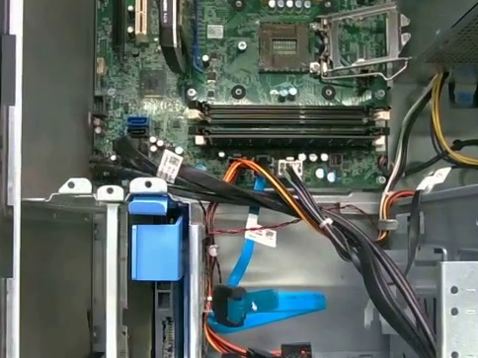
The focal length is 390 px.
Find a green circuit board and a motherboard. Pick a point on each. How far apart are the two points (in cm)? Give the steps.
Green circuit board: pixel (233, 12), depth ≈ 32.9 cm
Motherboard: pixel (209, 76), depth ≈ 32.5 cm
Gap in the image plane ≈ 5.9 cm
Depth gap = 32.9 − 32.5 = 0.4 cm
Total distance = √(gap in the image plane² + depth gap²) = √(5.9² + 0.4²) = 5.9 cm
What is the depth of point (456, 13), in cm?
24.0
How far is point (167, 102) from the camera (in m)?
0.325
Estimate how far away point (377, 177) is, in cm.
32.5
